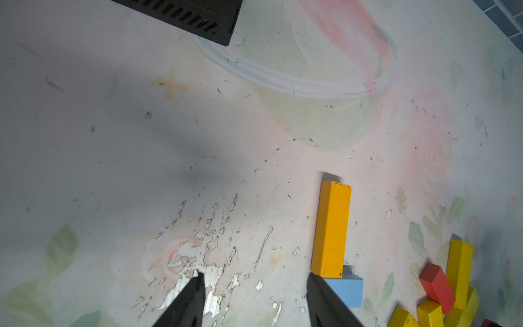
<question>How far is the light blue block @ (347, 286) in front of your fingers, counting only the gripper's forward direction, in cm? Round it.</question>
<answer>6cm.</answer>
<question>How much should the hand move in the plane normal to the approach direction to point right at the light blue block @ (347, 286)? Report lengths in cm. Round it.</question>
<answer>Right: 9cm, down: 10cm.</answer>
